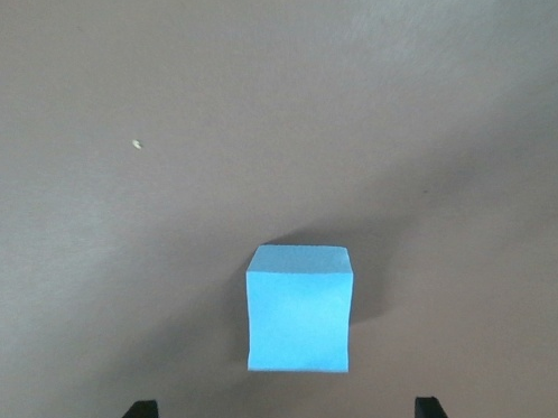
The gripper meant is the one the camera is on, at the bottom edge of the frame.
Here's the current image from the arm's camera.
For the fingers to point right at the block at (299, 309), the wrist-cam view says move up.
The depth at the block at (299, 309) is 21 cm.
